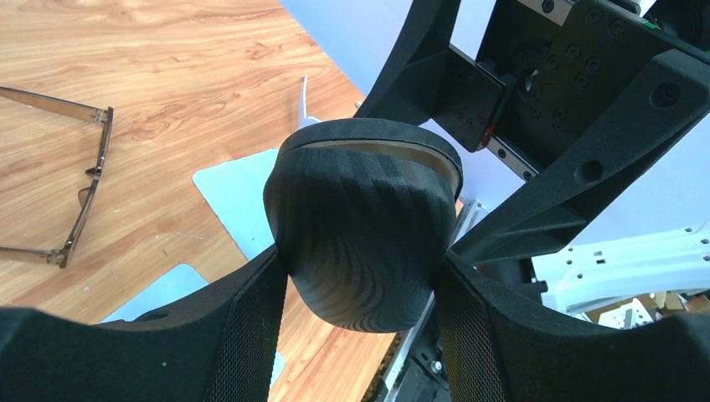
Distance (the surface at [379, 251], the surface at [208, 110]) = 42 centimeters
the surface at [49, 95] camera depth = 34 centimeters
the surface at [2, 187] distance from the surface at [162, 96] = 18 centimeters
the surface at [208, 110] z distance from camera = 45 centimeters
